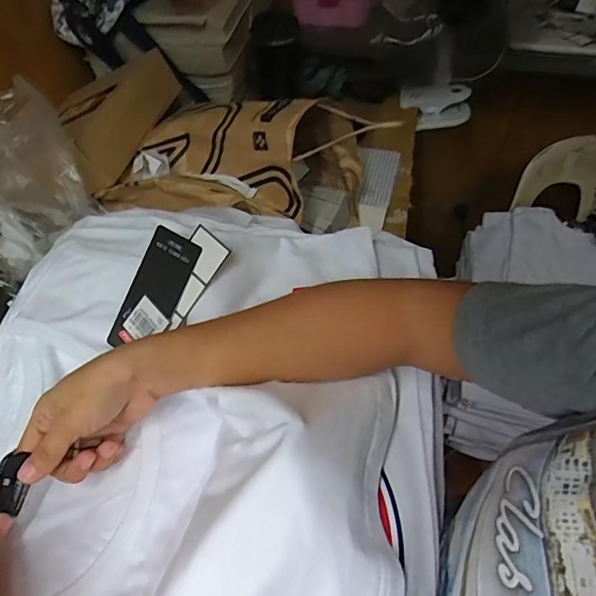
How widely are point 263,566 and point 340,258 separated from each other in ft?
0.78

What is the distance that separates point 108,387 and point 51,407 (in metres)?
0.05

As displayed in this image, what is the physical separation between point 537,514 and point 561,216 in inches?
37.85

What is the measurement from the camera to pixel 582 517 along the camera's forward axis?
210 mm

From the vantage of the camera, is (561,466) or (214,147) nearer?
(561,466)

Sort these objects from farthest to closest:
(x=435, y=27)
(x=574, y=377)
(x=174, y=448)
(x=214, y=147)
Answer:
(x=435, y=27) → (x=214, y=147) → (x=174, y=448) → (x=574, y=377)

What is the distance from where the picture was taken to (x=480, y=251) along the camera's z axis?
0.98 metres

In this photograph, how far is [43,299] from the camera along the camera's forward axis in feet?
1.29

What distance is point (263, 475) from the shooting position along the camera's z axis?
0.889 feet

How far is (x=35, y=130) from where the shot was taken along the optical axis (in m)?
0.53

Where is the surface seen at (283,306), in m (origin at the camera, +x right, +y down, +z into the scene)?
(-0.011, 0.006, 0.344)

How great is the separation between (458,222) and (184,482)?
128.0 centimetres

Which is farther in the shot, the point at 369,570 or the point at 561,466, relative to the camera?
the point at 369,570

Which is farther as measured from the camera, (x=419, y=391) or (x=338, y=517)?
(x=419, y=391)

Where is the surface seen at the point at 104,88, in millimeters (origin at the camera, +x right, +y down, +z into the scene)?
(-304, -328, 731)

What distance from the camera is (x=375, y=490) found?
33.3cm

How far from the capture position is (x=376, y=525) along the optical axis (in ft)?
1.03

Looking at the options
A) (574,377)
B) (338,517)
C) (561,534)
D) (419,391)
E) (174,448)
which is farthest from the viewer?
(419,391)

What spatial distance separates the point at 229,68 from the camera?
80.7 centimetres

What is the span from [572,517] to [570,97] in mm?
955

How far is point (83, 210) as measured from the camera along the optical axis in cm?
56.6

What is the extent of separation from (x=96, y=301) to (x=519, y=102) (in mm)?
899

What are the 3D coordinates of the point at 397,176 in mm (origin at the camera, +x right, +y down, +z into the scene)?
(159, -194, 759)
